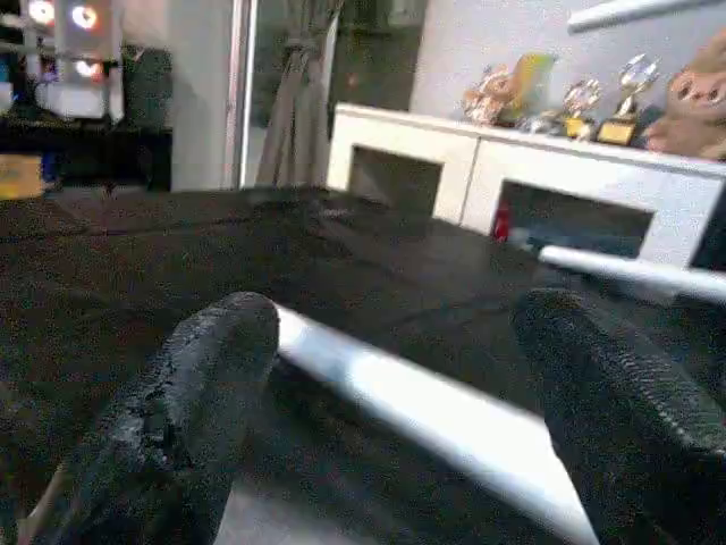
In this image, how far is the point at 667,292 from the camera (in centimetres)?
55.9

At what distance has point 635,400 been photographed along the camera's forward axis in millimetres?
65

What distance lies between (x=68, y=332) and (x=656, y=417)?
35.2cm

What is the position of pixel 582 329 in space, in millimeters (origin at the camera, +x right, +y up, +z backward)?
(39, -9, -80)

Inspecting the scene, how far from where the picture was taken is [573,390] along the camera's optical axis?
0.08 metres

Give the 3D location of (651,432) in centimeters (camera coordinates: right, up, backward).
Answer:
(4.0, -2.2, -6.2)

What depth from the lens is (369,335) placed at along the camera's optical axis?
37.2 centimetres

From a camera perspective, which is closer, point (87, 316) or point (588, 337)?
point (588, 337)

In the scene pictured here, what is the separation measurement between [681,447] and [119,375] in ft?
0.97

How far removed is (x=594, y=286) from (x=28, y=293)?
2.011 ft

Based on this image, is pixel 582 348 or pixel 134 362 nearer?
pixel 582 348

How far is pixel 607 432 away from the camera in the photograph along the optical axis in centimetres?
7.0

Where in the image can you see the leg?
(431, 410)

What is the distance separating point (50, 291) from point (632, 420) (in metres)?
0.41

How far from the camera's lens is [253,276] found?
43.9 centimetres

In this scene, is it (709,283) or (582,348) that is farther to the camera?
(709,283)

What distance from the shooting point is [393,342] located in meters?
0.37

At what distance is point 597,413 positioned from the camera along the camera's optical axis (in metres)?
0.07
